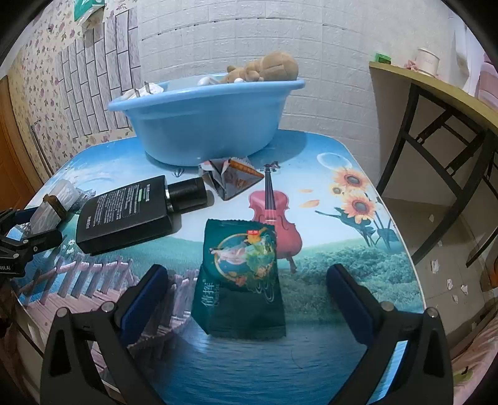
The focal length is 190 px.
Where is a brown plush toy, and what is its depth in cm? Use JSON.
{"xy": [268, 67], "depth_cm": 15.9}
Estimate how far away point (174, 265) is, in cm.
12.0
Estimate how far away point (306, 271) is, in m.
0.117
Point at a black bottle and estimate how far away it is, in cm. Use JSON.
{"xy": [131, 215], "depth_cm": 12.3}
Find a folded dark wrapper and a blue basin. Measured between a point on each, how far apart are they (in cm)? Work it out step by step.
Folded dark wrapper: pixel (232, 179), depth ≈ 16.4 cm
Blue basin: pixel (202, 125), depth ≈ 15.4 cm
Difference in the image plane ≈ 5.5 cm
Depth difference = 16.4 - 15.4 = 1.0 cm
Straight-line distance = √(difference in the image plane² + depth difference²) = √(5.5² + 1.0²) = 5.6 cm
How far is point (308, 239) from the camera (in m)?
0.136
